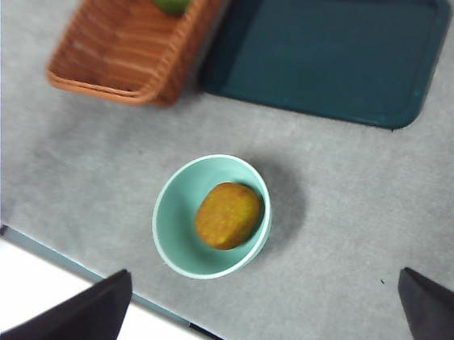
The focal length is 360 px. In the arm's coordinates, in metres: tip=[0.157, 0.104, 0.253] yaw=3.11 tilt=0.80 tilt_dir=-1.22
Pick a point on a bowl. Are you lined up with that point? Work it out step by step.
Bowl: pixel (182, 249)
Going straight down, the gripper lands at: (358, 312)
Error right in the picture ≈ -0.162 m
Error up in the picture ≈ 0.058 m
Picture right, in the arm's axes = (cos(yaw), sin(yaw)) = (cos(3.11), sin(3.11)) = (-1.000, 0.032)
Picture up, in the arm's axes = (-sin(yaw), cos(yaw)) = (-0.032, -1.000)
Move = error right × picture right + error up × picture up = -0.162 × (-1.000, 0.032) + 0.058 × (-0.032, -1.000) = (0.160, -0.063) m
Target = tip + move = (0.157, 0.104) + (0.160, -0.063) = (0.317, 0.041) m
Distance to move = √(0.160² + (-0.063)²) = 0.172 m
Lined up (within 0.02 m)? 0.172 ≥ 0.02, so no
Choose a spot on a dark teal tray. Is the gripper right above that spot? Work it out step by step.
Dark teal tray: pixel (343, 60)
Going straight down, the gripper lands at: (358, 312)
Error right in the picture ≈ 0.008 m (measured in the arm's xy plane; from this camera angle, the point appears left of the landing spot)
Error up in the picture ≈ 0.264 m
Picture right, in the arm's axes = (cos(yaw), sin(yaw)) = (cos(3.11), sin(3.11)) = (-1.000, 0.032)
Picture up, in the arm's axes = (-sin(yaw), cos(yaw)) = (-0.032, -1.000)
Move = error right × picture right + error up × picture up = 0.008 × (-1.000, 0.032) + 0.264 × (-0.032, -1.000) = (-0.016, -0.264) m
Target = tip + move = (0.157, 0.104) + (-0.016, -0.264) = (0.141, -0.160) m
Distance to move = √((-0.016)² + (-0.264)²) = 0.264 m
Lined up (within 0.02 m)? 0.264 ≥ 0.02, so no
